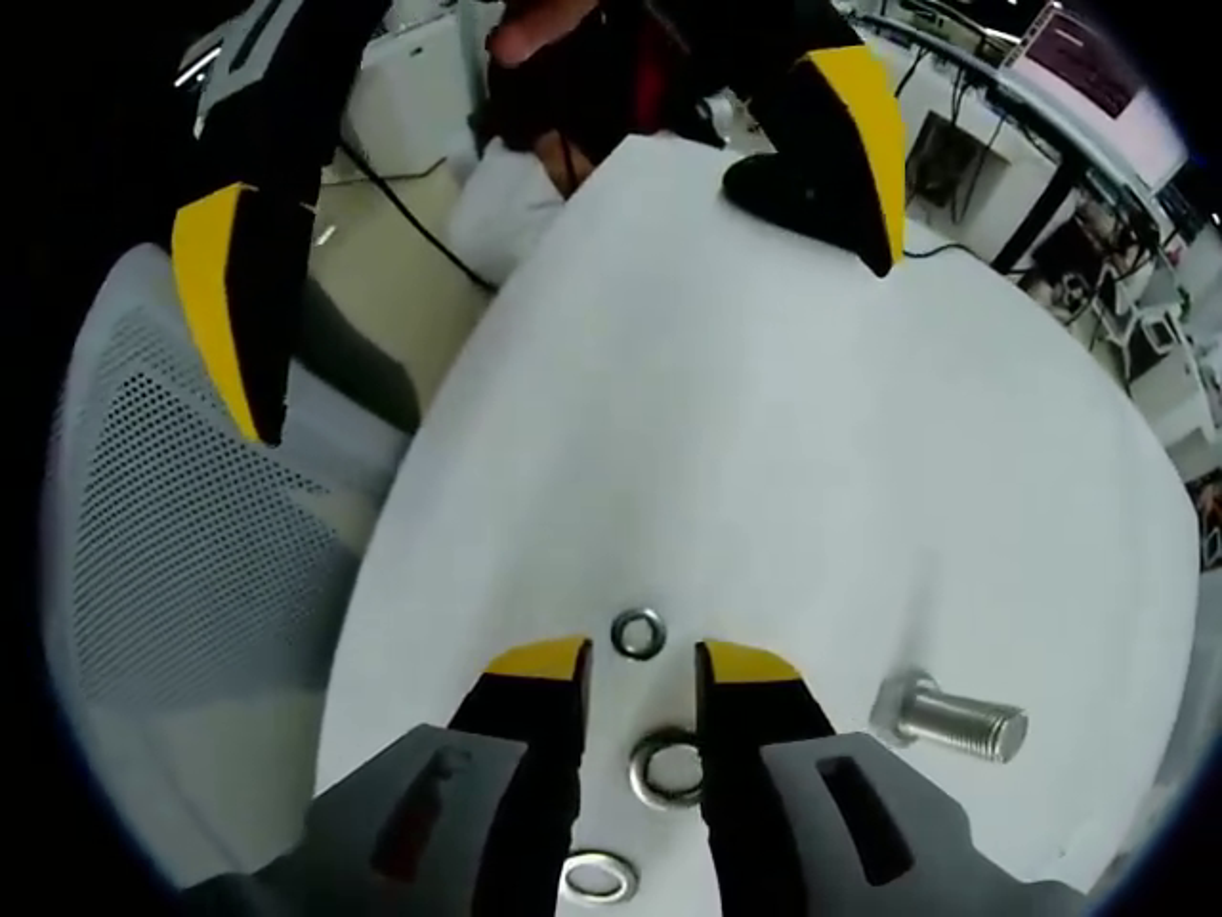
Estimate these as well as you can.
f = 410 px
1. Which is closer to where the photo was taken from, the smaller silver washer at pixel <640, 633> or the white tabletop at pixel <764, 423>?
The smaller silver washer.
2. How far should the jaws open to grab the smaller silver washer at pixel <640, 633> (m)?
Maybe 0.019 m.
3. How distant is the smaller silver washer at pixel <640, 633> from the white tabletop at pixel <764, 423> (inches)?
Just about 3.7 in.
